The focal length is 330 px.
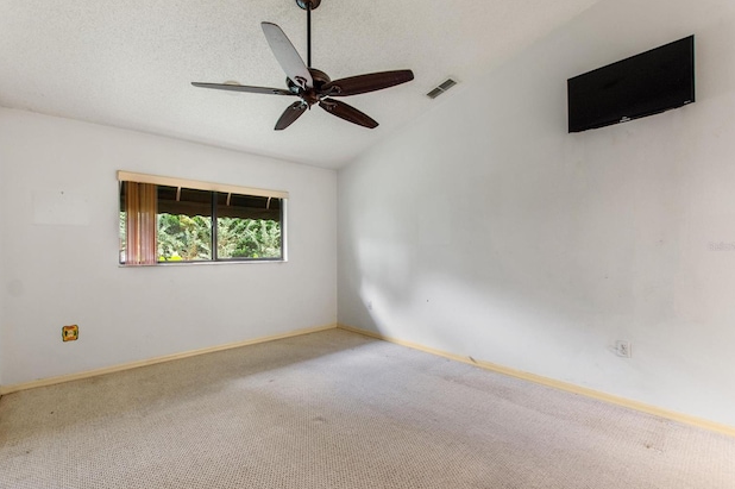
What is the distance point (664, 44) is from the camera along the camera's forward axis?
2.40 meters

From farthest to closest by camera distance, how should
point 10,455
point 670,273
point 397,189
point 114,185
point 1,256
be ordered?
point 397,189, point 114,185, point 1,256, point 670,273, point 10,455

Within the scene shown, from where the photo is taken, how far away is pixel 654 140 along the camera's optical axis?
2448 mm

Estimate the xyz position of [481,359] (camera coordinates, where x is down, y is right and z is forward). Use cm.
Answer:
(122, 120, 346)

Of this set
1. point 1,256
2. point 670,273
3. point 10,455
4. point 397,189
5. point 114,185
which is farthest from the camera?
point 397,189

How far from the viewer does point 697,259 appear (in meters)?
2.27

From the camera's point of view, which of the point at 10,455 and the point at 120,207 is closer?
the point at 10,455

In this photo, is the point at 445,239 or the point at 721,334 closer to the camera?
the point at 721,334

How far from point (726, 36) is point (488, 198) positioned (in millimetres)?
1903

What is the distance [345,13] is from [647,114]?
2.31 metres

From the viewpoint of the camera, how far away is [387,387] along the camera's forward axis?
9.71ft

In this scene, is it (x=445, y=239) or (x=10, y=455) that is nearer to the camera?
(x=10, y=455)

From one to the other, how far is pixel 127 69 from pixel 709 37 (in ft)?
13.9

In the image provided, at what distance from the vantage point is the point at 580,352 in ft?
9.13

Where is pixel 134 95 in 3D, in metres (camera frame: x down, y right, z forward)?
(-1.32, -2.05, 2.94)

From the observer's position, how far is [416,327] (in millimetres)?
4107

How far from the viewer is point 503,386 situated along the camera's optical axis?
9.75 feet

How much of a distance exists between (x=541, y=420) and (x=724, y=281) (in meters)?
1.53

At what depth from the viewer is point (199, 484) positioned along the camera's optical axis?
171 centimetres

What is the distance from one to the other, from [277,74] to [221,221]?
2124mm

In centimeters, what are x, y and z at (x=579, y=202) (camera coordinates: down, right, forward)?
(-36, 182, 281)

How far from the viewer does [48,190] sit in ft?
10.1

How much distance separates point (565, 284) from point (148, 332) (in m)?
4.22
